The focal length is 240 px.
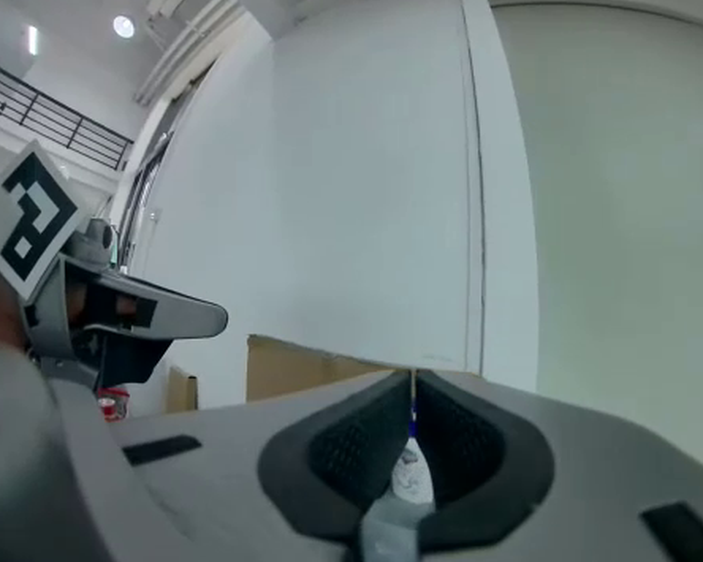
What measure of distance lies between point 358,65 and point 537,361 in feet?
3.385

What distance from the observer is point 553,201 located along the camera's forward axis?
478 millimetres

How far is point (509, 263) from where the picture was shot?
351mm

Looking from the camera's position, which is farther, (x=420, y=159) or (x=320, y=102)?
(x=320, y=102)

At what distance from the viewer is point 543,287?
0.483 m

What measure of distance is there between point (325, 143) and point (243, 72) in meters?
1.263

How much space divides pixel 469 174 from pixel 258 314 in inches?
25.47

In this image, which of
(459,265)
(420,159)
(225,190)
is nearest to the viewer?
(459,265)

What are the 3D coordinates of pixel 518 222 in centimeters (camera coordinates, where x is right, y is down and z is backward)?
(29.4, -10.1, -34.7)

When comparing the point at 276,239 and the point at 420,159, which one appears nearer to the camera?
the point at 420,159

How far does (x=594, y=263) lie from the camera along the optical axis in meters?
0.411

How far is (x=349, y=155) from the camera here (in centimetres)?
60.6

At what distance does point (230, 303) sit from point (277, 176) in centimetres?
42.8

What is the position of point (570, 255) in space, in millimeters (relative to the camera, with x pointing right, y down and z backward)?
(558, -51, -448)

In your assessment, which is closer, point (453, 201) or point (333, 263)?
point (453, 201)

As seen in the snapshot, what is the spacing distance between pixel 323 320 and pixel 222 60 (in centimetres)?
261.1

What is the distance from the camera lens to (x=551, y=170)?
482 millimetres

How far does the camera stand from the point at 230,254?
2.635 feet

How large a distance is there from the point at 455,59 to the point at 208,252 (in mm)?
1077

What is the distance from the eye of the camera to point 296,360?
21.97 inches

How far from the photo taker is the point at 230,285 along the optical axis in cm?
77.4

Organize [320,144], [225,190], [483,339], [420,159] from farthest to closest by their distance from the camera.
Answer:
1. [225,190]
2. [320,144]
3. [420,159]
4. [483,339]

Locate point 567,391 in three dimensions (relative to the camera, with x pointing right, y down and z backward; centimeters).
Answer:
(51.1, 30.2, -41.9)
